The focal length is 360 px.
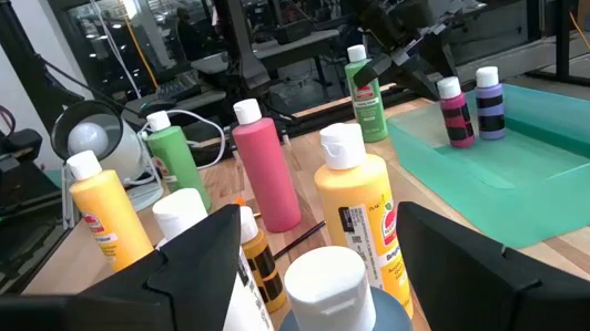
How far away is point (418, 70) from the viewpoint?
0.470 meters

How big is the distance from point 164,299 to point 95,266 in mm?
521

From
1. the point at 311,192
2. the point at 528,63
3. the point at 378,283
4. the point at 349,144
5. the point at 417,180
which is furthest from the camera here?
the point at 528,63

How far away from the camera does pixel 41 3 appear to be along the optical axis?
335.7 centimetres

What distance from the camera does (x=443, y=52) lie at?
480 millimetres

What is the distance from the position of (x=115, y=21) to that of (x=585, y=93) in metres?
4.088

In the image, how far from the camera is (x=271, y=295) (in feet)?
1.045

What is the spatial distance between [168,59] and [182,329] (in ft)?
13.538

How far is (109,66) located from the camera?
3.703 metres

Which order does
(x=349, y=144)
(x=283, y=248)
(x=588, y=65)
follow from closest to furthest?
(x=349, y=144)
(x=283, y=248)
(x=588, y=65)

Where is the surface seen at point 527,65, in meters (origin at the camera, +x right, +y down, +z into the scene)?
(2.231, -0.961, 3.415)

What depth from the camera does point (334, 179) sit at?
0.762 feet

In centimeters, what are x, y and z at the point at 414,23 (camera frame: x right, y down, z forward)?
(14.5, -17.3, 43.0)

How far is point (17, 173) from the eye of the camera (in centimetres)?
41.6

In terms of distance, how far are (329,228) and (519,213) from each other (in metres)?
0.180

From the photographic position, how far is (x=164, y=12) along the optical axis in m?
3.642

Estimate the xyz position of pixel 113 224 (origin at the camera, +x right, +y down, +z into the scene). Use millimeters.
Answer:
(-197, 63, 387)

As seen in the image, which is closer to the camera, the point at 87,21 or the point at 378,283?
the point at 378,283

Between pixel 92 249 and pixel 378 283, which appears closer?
pixel 378 283

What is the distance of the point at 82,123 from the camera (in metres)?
0.576

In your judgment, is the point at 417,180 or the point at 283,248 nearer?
the point at 283,248

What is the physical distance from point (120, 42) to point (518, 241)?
4104mm

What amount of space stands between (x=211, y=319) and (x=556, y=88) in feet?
10.947
